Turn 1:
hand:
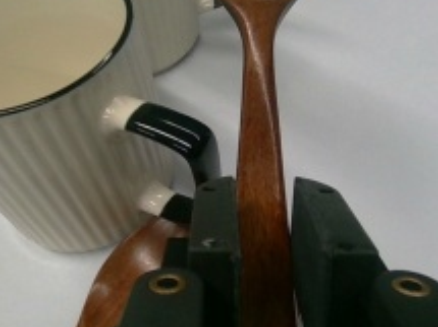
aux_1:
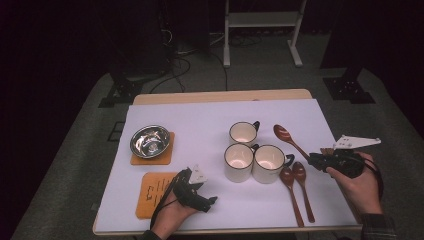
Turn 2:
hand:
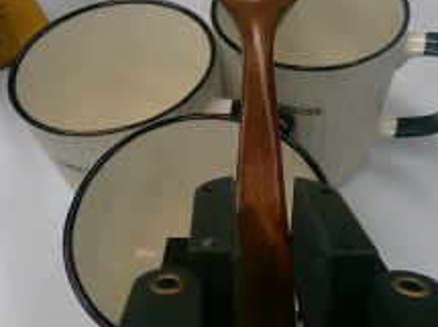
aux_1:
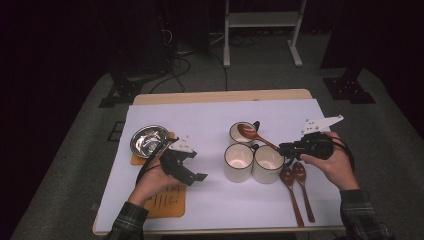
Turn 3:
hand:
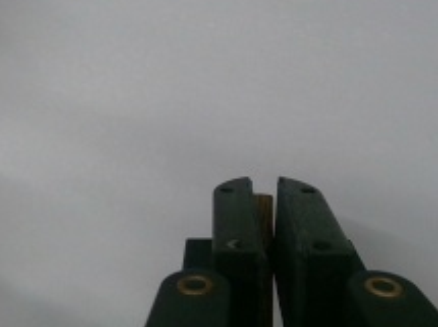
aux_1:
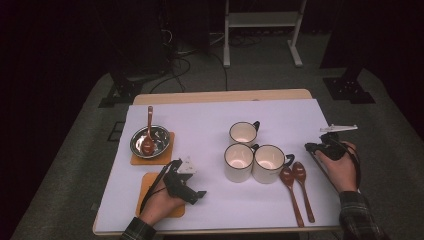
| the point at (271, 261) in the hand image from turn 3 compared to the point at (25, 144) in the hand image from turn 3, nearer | The point at (271, 261) in the hand image from turn 3. |
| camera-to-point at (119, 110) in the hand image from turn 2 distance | 25.2 cm. |
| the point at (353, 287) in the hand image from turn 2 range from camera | 6.9 cm. |
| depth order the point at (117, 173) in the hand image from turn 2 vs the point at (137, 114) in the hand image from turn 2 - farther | The point at (137, 114) in the hand image from turn 2. |
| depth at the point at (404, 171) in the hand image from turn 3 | 14.3 cm. |
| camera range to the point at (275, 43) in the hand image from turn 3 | 17.6 cm. |
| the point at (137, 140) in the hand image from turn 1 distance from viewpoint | 16.8 cm. |
